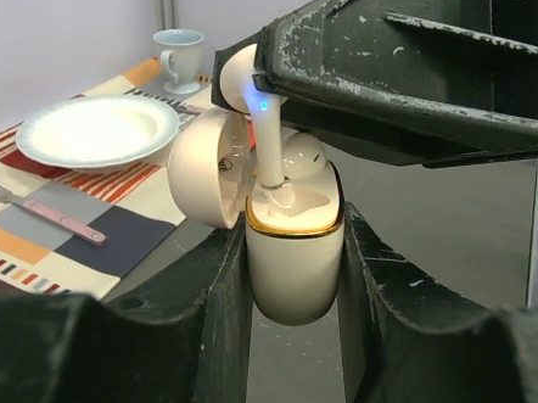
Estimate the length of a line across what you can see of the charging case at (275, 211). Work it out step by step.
Real size ≈ 5.0 cm
Edge pixels: (199, 115), (336, 288)
Size in the image = √((336 − 199)² + (288 − 115)²) = 221 px
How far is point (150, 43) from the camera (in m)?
0.948
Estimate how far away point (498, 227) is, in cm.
57.4
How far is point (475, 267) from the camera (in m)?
0.511
